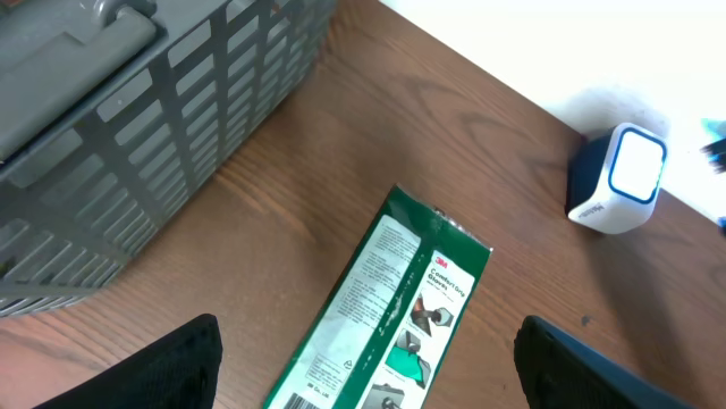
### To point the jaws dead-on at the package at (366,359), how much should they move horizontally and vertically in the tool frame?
0.002 metres right / 0.217 metres down

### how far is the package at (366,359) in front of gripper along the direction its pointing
0.182 metres

